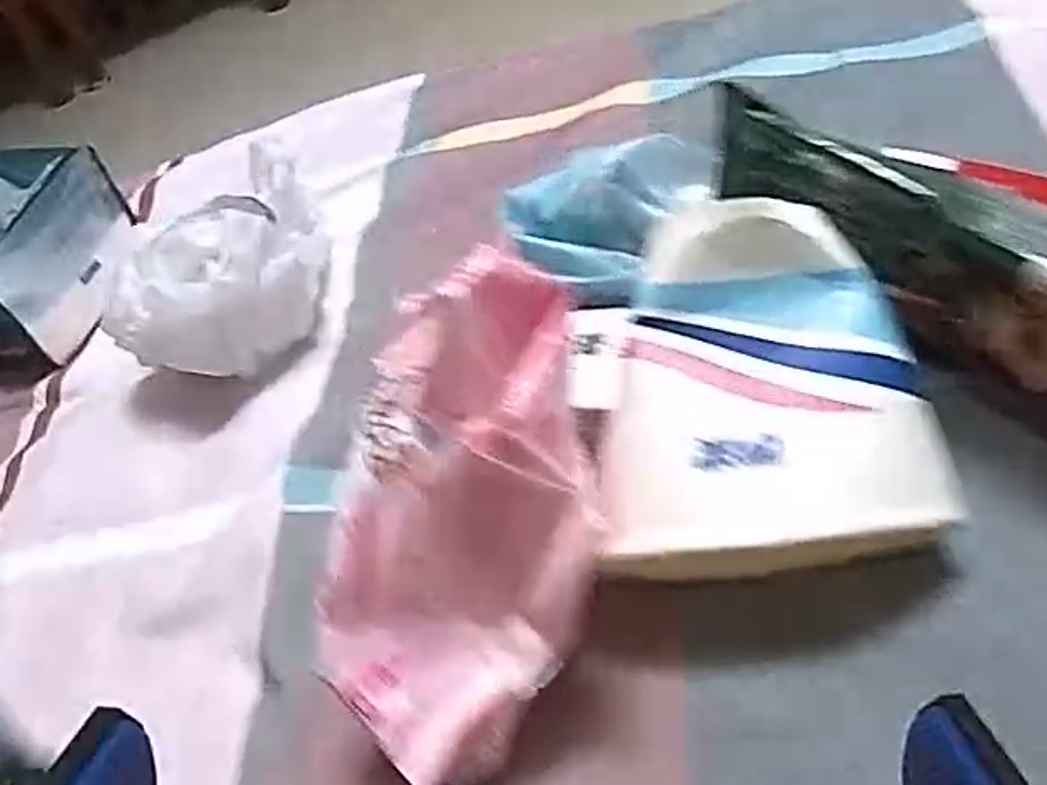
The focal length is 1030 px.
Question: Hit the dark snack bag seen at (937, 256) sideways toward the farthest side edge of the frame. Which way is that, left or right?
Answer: left

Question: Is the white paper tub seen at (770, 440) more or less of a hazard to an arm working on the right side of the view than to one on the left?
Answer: more

